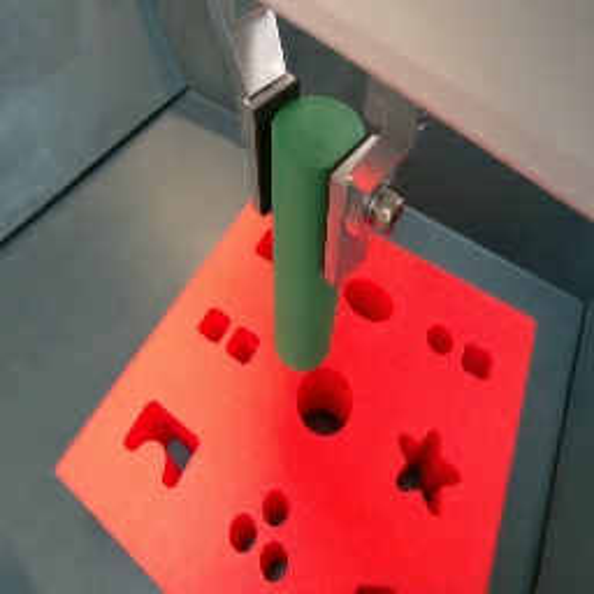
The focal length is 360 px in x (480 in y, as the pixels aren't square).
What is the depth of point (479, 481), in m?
0.20
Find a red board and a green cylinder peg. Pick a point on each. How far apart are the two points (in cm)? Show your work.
Red board: at (216, 465), depth ~ 21.1 cm
Green cylinder peg: at (309, 135), depth ~ 13.1 cm
Difference across the image ~ 12.8 cm
Depth difference = 21.1 - 13.1 = 8.0 cm
Distance = sqrt(difference across the image**2 + depth difference**2) = sqrt(12.8**2 + 8.0**2) = 15.1 cm
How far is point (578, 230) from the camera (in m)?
0.30
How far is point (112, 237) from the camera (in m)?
0.37
